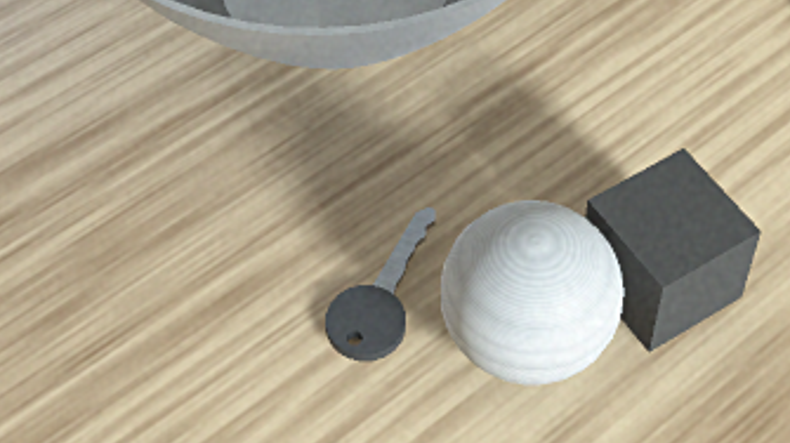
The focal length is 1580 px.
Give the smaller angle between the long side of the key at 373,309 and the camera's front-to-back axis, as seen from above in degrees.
19
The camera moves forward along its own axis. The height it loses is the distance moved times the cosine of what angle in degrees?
35
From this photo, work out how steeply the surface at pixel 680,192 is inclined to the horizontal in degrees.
0
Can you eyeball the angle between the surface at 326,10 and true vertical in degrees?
90
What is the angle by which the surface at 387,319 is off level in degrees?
0
